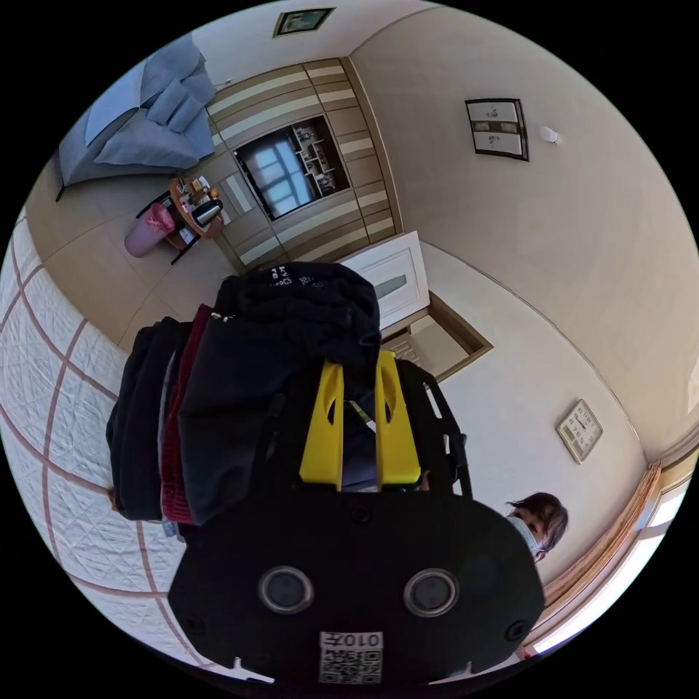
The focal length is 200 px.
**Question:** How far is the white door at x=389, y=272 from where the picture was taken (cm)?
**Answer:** 188.7 cm.

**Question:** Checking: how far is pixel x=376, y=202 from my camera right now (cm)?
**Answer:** 274.2 cm.

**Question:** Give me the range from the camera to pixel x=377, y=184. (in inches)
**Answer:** 99.6 in.

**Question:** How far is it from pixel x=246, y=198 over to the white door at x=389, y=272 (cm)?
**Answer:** 220.4 cm.

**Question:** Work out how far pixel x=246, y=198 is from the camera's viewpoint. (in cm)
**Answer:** 201.7 cm.

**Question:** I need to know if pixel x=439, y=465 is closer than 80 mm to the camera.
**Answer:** Yes.

